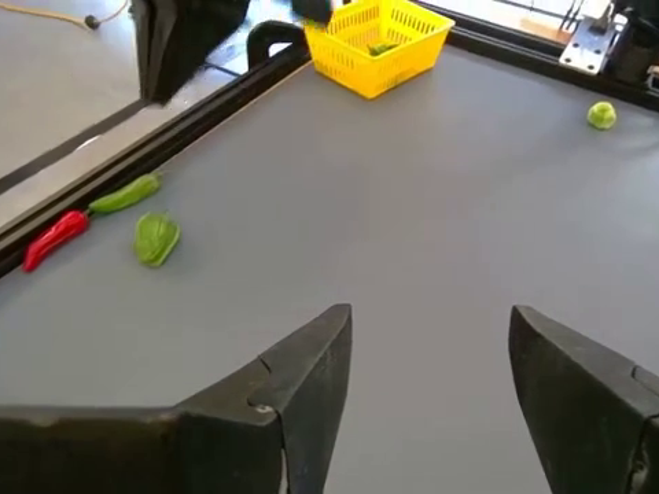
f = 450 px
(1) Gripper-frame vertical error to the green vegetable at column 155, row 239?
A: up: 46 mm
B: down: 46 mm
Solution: B
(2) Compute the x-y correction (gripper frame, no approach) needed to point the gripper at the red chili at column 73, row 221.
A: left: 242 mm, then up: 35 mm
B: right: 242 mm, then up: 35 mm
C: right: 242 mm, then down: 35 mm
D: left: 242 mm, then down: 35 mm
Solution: D
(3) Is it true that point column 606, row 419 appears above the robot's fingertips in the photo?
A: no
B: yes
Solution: A
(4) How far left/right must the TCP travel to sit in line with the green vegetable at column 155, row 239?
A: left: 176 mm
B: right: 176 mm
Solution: A
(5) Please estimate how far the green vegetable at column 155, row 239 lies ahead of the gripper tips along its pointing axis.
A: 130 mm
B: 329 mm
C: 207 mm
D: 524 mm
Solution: C
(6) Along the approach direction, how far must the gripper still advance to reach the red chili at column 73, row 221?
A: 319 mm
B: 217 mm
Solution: B
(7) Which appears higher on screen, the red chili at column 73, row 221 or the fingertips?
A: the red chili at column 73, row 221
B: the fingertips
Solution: A
